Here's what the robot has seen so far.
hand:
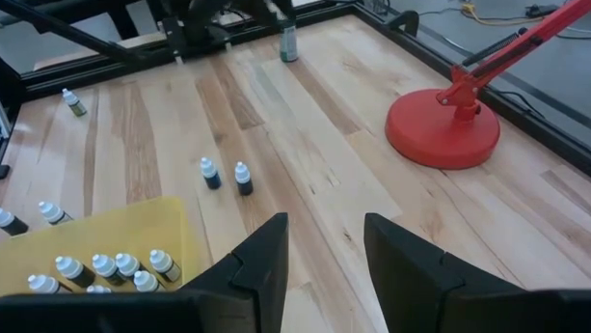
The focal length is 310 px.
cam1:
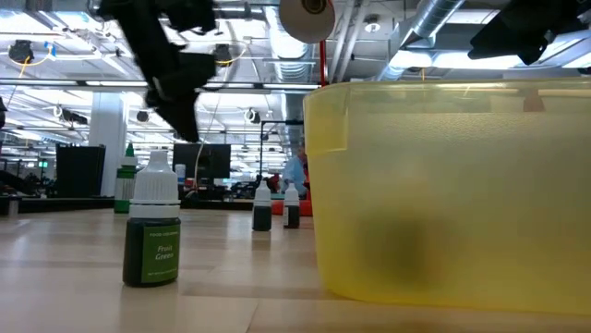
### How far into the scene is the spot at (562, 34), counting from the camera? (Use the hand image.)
2320 millimeters.

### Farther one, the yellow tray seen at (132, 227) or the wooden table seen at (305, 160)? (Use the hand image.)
The wooden table.

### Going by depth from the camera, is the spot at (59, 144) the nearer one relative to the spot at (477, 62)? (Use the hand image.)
No.

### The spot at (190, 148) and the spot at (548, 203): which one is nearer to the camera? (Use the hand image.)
The spot at (548, 203).

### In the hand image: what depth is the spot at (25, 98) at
608 millimeters.

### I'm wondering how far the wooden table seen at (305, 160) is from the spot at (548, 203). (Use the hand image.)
291 millimeters.

